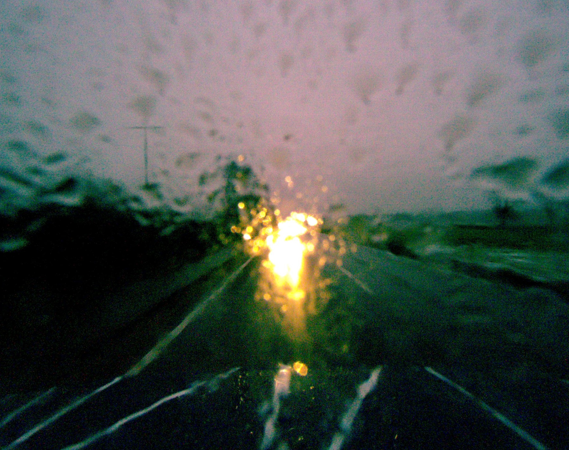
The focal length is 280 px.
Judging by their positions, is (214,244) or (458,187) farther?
(214,244)

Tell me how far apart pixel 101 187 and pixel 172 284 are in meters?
4.12

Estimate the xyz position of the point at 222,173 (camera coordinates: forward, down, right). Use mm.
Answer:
(58078, -10605, -12919)

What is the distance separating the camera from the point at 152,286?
893cm

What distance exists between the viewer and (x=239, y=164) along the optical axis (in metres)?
64.4

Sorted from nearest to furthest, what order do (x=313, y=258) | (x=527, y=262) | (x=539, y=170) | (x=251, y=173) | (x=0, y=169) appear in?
(x=539, y=170), (x=313, y=258), (x=527, y=262), (x=0, y=169), (x=251, y=173)

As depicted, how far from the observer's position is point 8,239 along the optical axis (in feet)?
21.8

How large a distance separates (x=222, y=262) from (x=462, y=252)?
1958 centimetres

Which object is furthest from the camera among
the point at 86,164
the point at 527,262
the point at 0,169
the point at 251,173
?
the point at 251,173

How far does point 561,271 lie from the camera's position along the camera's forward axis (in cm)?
1437

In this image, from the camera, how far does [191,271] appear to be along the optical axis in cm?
1159

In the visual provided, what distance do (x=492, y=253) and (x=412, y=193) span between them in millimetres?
24619

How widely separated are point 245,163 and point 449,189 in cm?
5585

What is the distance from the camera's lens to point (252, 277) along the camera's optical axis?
28.8 feet

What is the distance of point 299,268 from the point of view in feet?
33.8

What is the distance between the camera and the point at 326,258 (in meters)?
12.7

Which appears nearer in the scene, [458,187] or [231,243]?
[458,187]

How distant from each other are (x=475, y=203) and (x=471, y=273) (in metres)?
9.58

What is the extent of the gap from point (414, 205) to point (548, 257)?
80.6ft

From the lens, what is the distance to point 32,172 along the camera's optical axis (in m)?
34.3

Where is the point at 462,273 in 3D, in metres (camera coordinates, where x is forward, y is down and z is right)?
(10.03, 1.73, 6.44)

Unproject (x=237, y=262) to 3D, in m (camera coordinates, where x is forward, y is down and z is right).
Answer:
(13.06, 1.75, -2.22)
